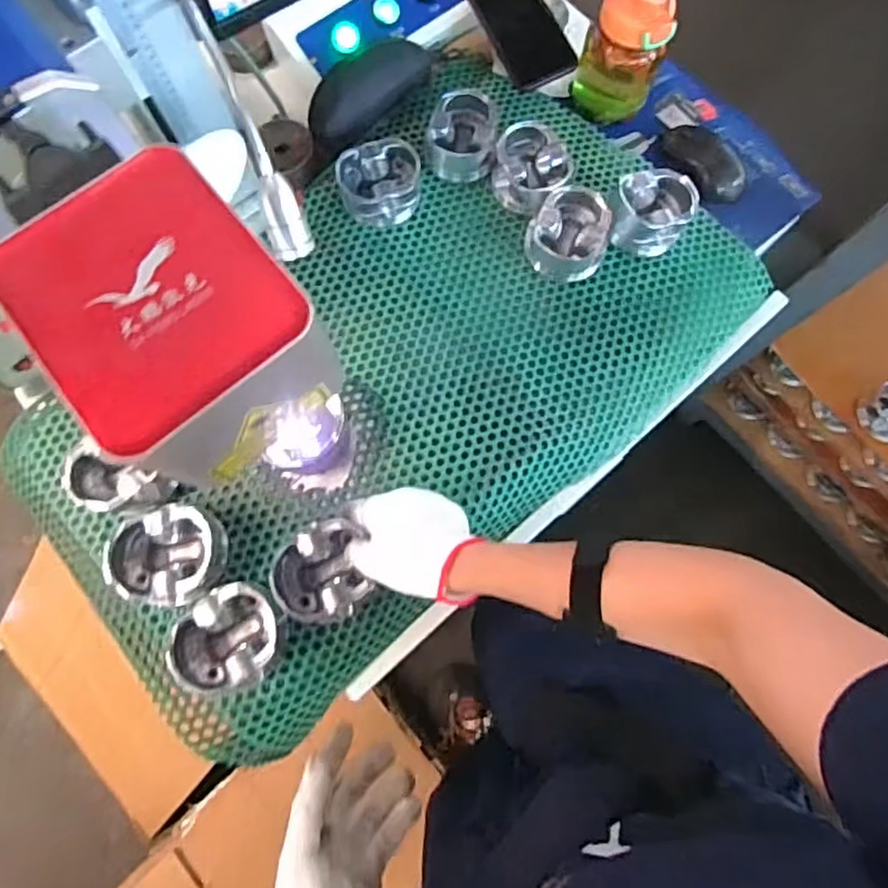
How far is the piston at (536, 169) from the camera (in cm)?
71.1
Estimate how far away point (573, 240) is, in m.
0.657
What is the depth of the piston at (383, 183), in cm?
70.5
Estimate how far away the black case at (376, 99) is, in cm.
74.3
